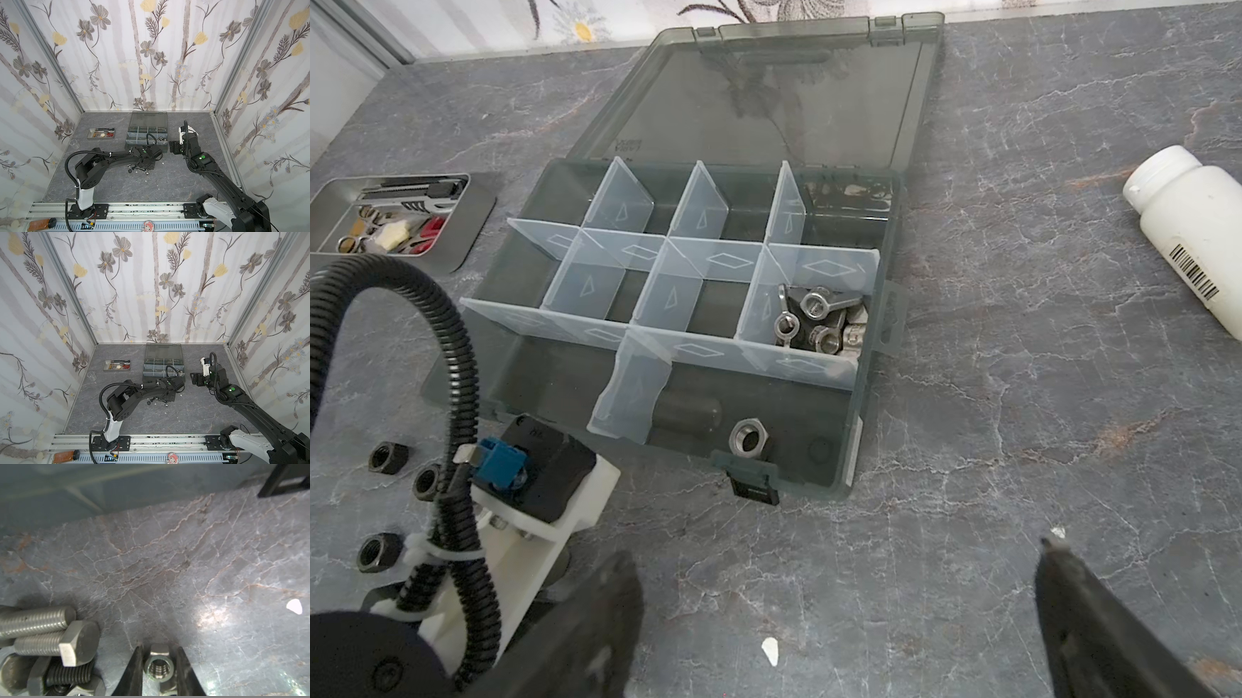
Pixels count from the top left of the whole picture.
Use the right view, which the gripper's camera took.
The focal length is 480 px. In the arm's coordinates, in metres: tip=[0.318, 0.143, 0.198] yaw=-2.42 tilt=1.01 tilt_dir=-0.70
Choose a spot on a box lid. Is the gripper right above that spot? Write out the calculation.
Box lid: pixel (777, 88)
Where the gripper would land: (911, 600)
Offset right in the picture ~ -0.092 m
Offset up in the picture ~ 0.386 m
Picture right, in the arm's axes = (cos(yaw), sin(yaw)) = (cos(-2.42), sin(-2.42)) = (-0.751, -0.661)
Picture up, in the arm's axes = (-sin(yaw), cos(yaw)) = (0.661, -0.751)
Move = offset right * picture right + offset up * picture up = -0.092 * (-0.751, -0.661) + 0.386 * (0.661, -0.751) = (0.324, -0.229) m
Goal = tip + move = (0.318, 0.143) + (0.324, -0.229) = (0.642, -0.086) m
Distance to move = sqrt(0.324**2 + (-0.229)**2) = 0.397 m
Lined up (within 0.02 m)? 0.397 >= 0.02, so no
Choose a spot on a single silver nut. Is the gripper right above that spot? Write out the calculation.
Single silver nut: pixel (748, 437)
Where the gripper would land: (911, 600)
Offset right in the picture ~ -0.095 m
Offset up in the picture ~ 0.084 m
Picture right, in the arm's axes = (cos(yaw), sin(yaw)) = (cos(-2.42), sin(-2.42)) = (-0.751, -0.661)
Picture up, in the arm's axes = (-sin(yaw), cos(yaw)) = (0.661, -0.751)
Move = offset right * picture right + offset up * picture up = -0.095 * (-0.751, -0.661) + 0.084 * (0.661, -0.751) = (0.127, 0.000) m
Goal = tip + move = (0.318, 0.143) + (0.127, 0.000) = (0.445, 0.143) m
Distance to move = sqrt(0.127**2 + 0.000**2) = 0.127 m
Lined up (within 0.02 m)? 0.127 >= 0.02, so no
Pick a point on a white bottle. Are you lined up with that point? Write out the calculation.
White bottle: pixel (1229, 243)
Where the gripper would land: (911, 600)
Offset right in the picture ~ 0.181 m
Offset up in the picture ~ 0.154 m
Picture right, in the arm's axes = (cos(yaw), sin(yaw)) = (cos(-2.42), sin(-2.42)) = (-0.751, -0.661)
Picture up, in the arm's axes = (-sin(yaw), cos(yaw)) = (0.661, -0.751)
Move = offset right * picture right + offset up * picture up = 0.181 * (-0.751, -0.661) + 0.154 * (0.661, -0.751) = (-0.034, -0.235) m
Goal = tip + move = (0.318, 0.143) + (-0.034, -0.235) = (0.284, -0.092) m
Distance to move = sqrt((-0.034)**2 + (-0.235)**2) = 0.237 m
Lined up (within 0.02 m)? 0.237 >= 0.02, so no
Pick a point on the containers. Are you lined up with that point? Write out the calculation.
Containers: pixel (818, 324)
Where the gripper would land: (911, 600)
Offset right in the picture ~ -0.048 m
Offset up in the picture ~ 0.149 m
Picture right, in the arm's axes = (cos(yaw), sin(yaw)) = (cos(-2.42), sin(-2.42)) = (-0.751, -0.661)
Picture up, in the arm's axes = (-sin(yaw), cos(yaw)) = (0.661, -0.751)
Move = offset right * picture right + offset up * picture up = -0.048 * (-0.751, -0.661) + 0.149 * (0.661, -0.751) = (0.135, -0.080) m
Goal = tip + move = (0.318, 0.143) + (0.135, -0.080) = (0.453, 0.063) m
Distance to move = sqrt(0.135**2 + (-0.080)**2) = 0.157 m
Lined up (within 0.02 m)? 0.157 >= 0.02, so no
